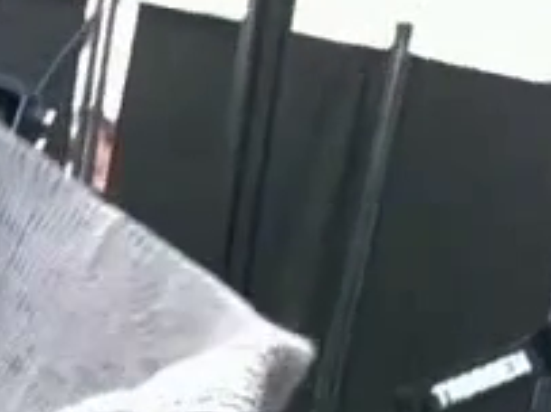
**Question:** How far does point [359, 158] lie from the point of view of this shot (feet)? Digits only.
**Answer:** 4.5

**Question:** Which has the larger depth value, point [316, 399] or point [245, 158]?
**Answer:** point [316, 399]

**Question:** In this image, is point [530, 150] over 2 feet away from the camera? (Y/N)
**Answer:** Y

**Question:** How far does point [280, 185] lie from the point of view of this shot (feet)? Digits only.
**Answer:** 4.4

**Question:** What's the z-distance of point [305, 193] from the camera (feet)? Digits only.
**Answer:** 4.4

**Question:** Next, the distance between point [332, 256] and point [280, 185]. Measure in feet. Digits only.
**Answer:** 0.4

